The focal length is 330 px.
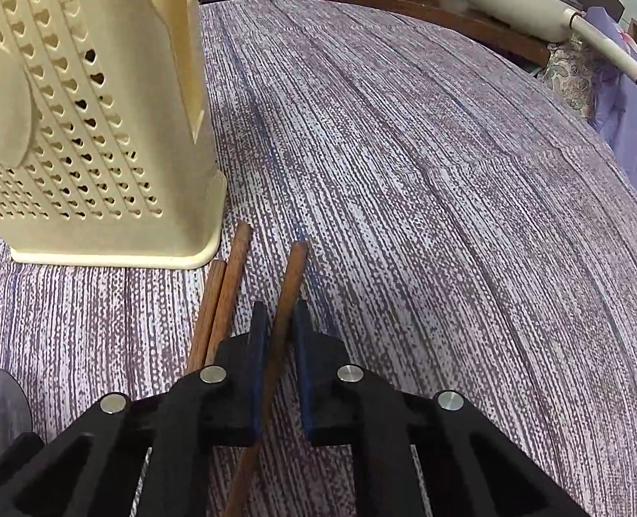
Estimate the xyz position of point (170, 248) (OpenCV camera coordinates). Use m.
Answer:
(-0.062, -0.004, 0.128)

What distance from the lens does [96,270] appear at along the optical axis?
13.2cm

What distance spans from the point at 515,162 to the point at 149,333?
24.6cm

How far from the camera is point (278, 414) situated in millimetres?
110

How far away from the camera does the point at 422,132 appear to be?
0.204 metres

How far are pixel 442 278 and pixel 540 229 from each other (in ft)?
0.284

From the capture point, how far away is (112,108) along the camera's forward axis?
6.7cm

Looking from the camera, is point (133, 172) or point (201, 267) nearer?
point (133, 172)

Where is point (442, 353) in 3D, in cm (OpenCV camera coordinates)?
(5.2, 4.0, 12.6)

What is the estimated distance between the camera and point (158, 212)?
110mm

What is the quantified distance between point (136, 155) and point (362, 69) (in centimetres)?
23.1

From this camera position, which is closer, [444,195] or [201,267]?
[201,267]

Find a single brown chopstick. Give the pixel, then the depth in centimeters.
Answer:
[288, 289], 13.4 centimeters

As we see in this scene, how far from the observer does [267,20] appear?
31.5cm

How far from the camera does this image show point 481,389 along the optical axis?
119mm

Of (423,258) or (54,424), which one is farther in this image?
(423,258)

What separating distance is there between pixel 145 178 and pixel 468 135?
214mm

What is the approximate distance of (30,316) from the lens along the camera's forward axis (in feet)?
0.371
